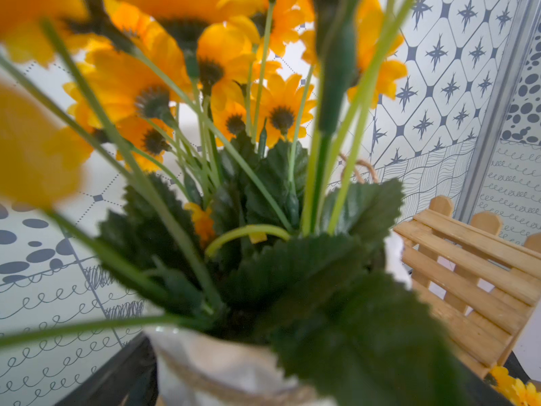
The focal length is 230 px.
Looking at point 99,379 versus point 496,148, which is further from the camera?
point 496,148

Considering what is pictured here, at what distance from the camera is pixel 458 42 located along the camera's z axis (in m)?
0.379

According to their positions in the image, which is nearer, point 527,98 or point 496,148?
point 527,98

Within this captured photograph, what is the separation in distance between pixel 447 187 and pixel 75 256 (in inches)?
28.11

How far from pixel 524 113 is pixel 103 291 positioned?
82.1 centimetres

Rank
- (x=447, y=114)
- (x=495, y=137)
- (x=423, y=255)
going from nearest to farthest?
(x=423, y=255), (x=447, y=114), (x=495, y=137)

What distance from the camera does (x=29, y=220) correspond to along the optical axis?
21.3cm

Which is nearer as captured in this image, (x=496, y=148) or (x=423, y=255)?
(x=423, y=255)

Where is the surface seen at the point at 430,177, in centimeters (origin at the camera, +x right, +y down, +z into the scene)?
(36.2, -5.4, 49.2)

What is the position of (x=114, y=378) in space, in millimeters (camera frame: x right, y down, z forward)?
(-44, 46, 68)

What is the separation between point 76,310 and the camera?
25.7cm

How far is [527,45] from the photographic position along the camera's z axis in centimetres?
43.1

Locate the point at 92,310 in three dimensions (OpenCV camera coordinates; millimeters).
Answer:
(-195, 111, 265)

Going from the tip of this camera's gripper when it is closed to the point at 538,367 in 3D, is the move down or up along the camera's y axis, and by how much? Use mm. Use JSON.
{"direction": "down", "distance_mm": 196}

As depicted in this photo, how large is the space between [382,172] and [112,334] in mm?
461

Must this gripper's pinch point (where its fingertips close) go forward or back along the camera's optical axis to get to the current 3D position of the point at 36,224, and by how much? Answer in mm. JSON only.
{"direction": "forward", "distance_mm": 119}

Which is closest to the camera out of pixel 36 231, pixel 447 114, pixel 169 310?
pixel 169 310

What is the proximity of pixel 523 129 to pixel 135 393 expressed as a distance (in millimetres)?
760

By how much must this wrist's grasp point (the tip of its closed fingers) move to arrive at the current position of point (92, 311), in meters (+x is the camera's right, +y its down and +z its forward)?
(-0.201, 0.064, 0.169)

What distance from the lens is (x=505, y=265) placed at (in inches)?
6.36

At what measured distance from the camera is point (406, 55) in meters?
0.337

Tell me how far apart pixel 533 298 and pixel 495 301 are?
25mm

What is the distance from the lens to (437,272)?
0.163 meters

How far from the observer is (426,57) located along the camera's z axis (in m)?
0.358

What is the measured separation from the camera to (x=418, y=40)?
0.338 meters

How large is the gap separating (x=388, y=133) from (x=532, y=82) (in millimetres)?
379

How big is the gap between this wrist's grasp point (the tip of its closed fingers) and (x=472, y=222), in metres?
0.215
